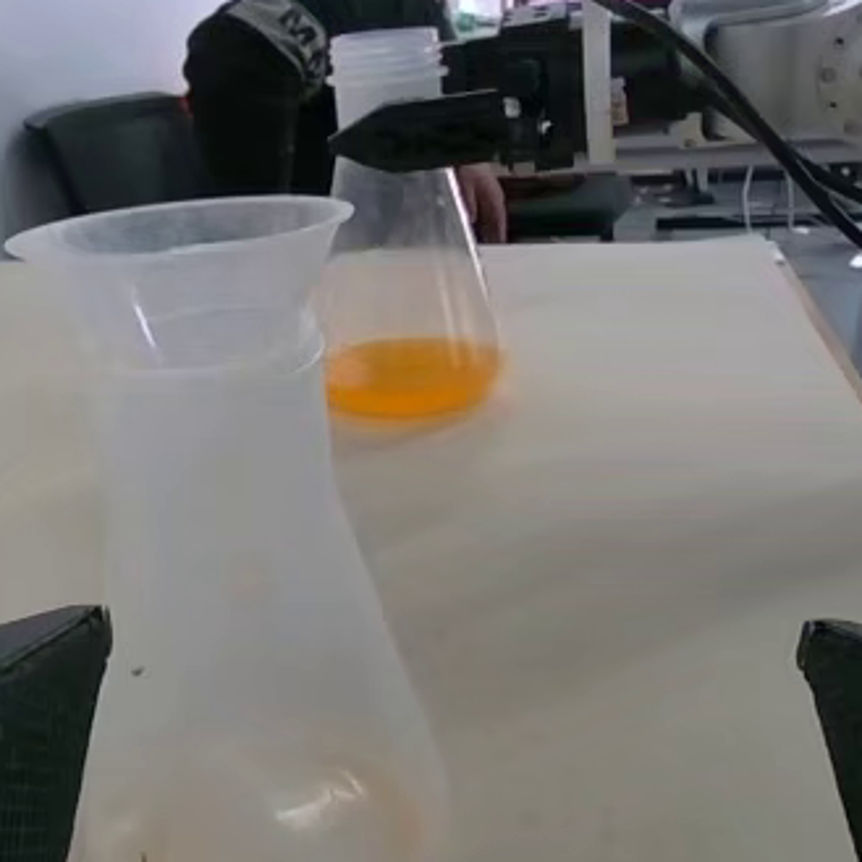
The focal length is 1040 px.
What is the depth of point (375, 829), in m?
0.259
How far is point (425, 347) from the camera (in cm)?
46.5
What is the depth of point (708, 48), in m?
0.368
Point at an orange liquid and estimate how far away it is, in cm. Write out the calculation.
Location: (391, 375)
Endpoints: (415, 339), (415, 417)
Size in pixels = 417 - 339 = 78 px
Physical size ≈ 3.7 cm
Depth = focal length · physical size / size in pixels = 1040 · 3.7 / 78 = 49.3 cm
